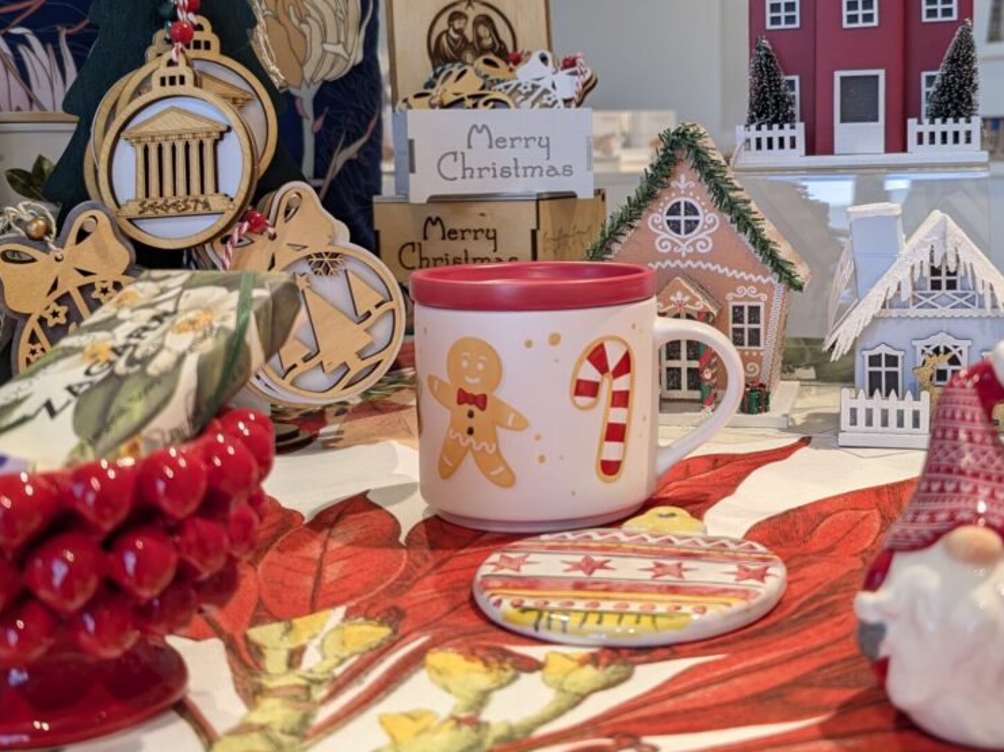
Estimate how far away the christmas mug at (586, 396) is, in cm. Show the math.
Opposite edges: (417, 391), (745, 391)
Actual span ~ 12.4 cm
Span in the image = 745 - 417 = 328 px
Focal length ~ 1220 px
Depth = focal length * actual span / span in the image = 1220 * 12.4 / 328 = 46.1 cm
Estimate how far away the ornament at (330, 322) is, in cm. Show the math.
Opposite edges: (240, 221), (371, 389)
Actual span ~ 10.6 cm
Span in the image = sqrt((371 - 240)**2 + (389 - 221)**2) = 213 px
Depth = focal length * actual span / span in the image = 1220 * 10.6 / 213 = 60.7 cm
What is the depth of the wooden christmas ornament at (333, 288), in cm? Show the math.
Opposite edges: (238, 222), (370, 388)
Actual span ~ 10.6 cm
Span in the image = sqrt((370 - 238)**2 + (388 - 222)**2) = 212 px
Depth = focal length * actual span / span in the image = 1220 * 10.6 / 212 = 61.0 cm
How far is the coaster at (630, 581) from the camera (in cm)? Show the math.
Opposite edges: (472, 588), (785, 588)
Actual span ~ 9.6 cm
Span in the image = 785 - 472 = 313 px
Depth = focal length * actual span / span in the image = 1220 * 9.6 / 313 = 37.4 cm
